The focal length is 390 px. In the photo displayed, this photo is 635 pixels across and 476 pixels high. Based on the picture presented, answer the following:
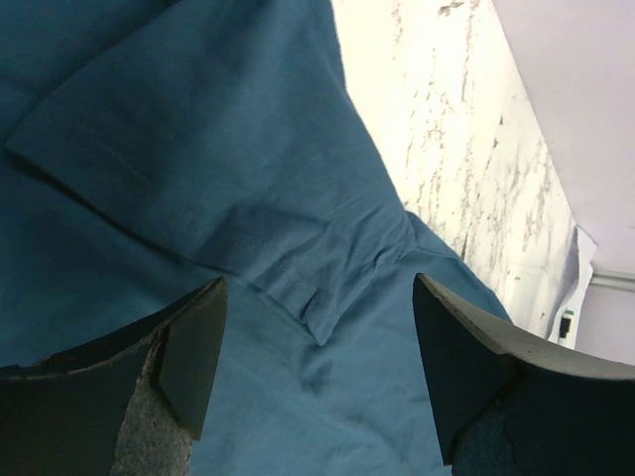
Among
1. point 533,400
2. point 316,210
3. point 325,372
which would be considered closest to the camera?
point 533,400

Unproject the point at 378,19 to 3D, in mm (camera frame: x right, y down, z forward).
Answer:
(33, -132, 230)

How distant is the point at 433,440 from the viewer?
34.2 cm

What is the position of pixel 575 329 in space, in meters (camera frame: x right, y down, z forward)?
(0.471, 0.168, 0.716)

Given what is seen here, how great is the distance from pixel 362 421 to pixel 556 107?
37.8cm

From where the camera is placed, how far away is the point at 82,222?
0.433 ft

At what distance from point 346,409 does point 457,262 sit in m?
0.143

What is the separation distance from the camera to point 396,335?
0.279 metres

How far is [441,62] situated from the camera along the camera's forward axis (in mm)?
284

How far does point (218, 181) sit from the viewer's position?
0.544 feet

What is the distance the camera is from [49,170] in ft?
0.406

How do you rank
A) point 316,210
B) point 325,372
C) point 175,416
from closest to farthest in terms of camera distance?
point 175,416
point 316,210
point 325,372

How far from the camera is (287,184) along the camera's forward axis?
0.191 meters

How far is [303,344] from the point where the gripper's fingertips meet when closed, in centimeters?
7.6

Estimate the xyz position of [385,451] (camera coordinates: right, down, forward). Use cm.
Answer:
(4.6, 15.7, 28.6)

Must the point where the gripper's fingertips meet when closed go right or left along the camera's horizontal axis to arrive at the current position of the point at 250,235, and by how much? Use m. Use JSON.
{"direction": "left", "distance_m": 0.032}

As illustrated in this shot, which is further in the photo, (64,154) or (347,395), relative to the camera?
(347,395)

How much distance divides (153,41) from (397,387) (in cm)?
26.2

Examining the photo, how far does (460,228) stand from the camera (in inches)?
13.23

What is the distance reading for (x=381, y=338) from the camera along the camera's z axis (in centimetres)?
26.7

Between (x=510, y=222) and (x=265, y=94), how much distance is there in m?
0.339

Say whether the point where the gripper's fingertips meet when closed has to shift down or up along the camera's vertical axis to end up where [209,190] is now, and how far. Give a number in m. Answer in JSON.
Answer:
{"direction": "up", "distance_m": 0.039}

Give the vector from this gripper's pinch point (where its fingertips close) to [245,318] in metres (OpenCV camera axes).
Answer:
(-0.035, 0.019, 0.036)

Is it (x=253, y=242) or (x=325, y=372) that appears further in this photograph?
(x=325, y=372)

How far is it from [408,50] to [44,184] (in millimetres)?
223

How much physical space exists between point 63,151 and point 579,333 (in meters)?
0.899

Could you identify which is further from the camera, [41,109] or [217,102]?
[217,102]
